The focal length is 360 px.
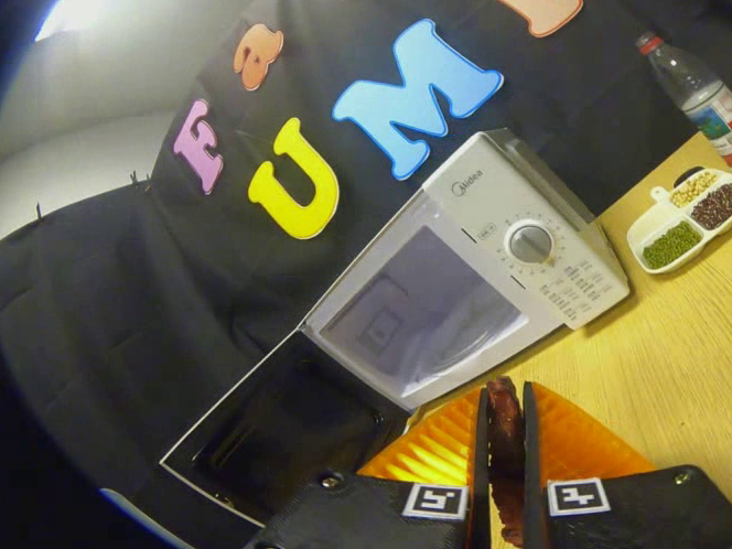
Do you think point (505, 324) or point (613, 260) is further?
point (505, 324)

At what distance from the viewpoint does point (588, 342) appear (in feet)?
1.03

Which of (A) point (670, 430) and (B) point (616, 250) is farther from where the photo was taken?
(B) point (616, 250)

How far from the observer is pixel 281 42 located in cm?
84.8

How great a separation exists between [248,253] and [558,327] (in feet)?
3.25

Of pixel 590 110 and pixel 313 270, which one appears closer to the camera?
pixel 590 110

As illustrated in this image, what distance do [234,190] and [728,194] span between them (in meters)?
1.21

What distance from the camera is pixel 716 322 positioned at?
0.561 ft

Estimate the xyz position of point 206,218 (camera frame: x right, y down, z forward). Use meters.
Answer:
(-0.594, -0.201, 1.205)

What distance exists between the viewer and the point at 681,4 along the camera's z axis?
0.31 metres

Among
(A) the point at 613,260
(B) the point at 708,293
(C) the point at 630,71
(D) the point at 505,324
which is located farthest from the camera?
(C) the point at 630,71

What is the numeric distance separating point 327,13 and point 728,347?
1.12m

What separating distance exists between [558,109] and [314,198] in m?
0.65

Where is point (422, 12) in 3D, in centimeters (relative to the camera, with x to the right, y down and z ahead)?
(5.8, -68.6, 62.9)

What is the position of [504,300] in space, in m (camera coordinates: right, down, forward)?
(0.140, 0.032, 0.350)

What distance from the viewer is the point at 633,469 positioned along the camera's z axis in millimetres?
65

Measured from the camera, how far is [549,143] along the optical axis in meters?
0.61

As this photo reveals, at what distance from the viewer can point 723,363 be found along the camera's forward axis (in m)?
0.14

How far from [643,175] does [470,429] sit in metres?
0.71

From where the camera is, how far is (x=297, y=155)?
0.93 metres

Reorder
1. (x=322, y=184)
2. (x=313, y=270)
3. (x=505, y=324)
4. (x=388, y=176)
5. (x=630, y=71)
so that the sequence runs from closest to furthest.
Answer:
(x=505, y=324)
(x=630, y=71)
(x=388, y=176)
(x=322, y=184)
(x=313, y=270)

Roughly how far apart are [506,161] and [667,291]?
0.21 m

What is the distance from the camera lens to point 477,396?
0.13 m
